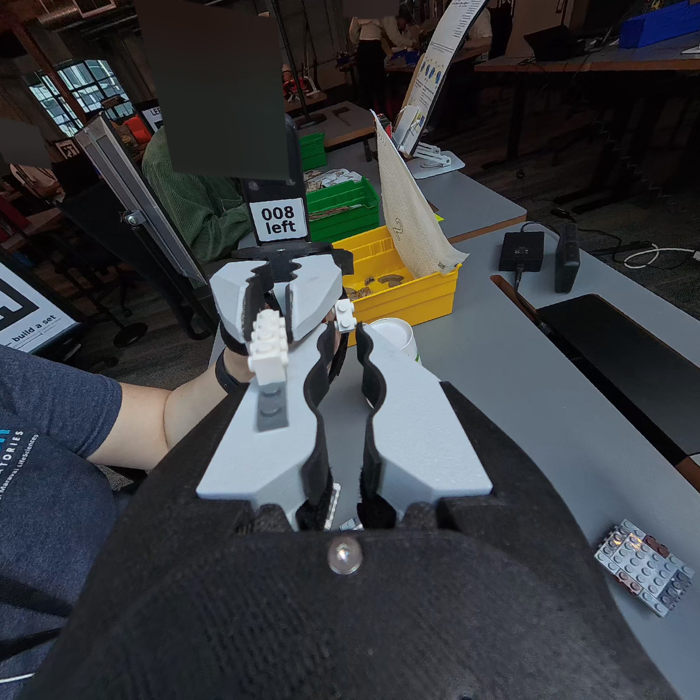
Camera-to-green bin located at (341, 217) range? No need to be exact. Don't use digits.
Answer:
Twenty-seven inches
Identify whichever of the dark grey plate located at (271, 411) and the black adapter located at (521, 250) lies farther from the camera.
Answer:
The black adapter
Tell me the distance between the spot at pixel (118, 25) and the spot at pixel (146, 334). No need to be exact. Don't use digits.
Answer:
Two hundred forty inches
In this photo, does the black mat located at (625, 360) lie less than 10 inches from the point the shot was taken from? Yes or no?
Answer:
No
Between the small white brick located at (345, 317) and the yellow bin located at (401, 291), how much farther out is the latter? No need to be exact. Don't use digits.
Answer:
Twelve inches
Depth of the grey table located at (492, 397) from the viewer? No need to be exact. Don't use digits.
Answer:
Sixteen inches
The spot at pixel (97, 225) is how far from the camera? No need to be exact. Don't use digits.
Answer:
Forty inches
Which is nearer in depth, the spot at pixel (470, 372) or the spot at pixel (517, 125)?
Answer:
The spot at pixel (470, 372)
